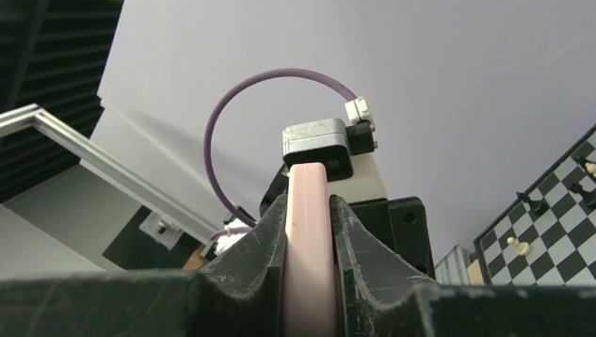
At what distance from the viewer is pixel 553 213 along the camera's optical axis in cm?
60.7

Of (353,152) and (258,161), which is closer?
(353,152)

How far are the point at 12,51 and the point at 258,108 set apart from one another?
2.462m

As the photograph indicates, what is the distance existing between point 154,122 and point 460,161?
29.16 inches

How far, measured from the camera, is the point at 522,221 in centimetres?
66.7

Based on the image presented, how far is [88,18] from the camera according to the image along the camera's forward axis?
2.955 meters

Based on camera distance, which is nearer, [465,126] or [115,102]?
[465,126]

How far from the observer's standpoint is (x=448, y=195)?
0.809 m

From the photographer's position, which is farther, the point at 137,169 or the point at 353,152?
the point at 137,169

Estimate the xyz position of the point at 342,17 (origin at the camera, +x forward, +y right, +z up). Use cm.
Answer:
(73.9, 8.2, 27.8)

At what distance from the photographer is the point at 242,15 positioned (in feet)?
2.695

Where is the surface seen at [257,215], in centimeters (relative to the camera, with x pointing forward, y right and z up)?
(105.3, -10.2, -11.8)

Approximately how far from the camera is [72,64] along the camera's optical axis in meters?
3.119

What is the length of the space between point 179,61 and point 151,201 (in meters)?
0.323

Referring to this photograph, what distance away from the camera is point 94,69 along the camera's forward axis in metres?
3.368

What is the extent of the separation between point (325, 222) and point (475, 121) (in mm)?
697

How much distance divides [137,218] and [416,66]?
99.8 centimetres

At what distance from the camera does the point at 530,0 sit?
61.9cm

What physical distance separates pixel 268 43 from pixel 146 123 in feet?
1.425

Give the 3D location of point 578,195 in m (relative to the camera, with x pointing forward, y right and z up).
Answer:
(0.577, 0.411, -0.040)

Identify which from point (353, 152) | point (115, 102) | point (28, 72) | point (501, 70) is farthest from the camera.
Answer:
point (28, 72)

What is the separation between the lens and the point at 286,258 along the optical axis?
0.319 ft

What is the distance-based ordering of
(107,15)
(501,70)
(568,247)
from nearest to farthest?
(568,247), (501,70), (107,15)
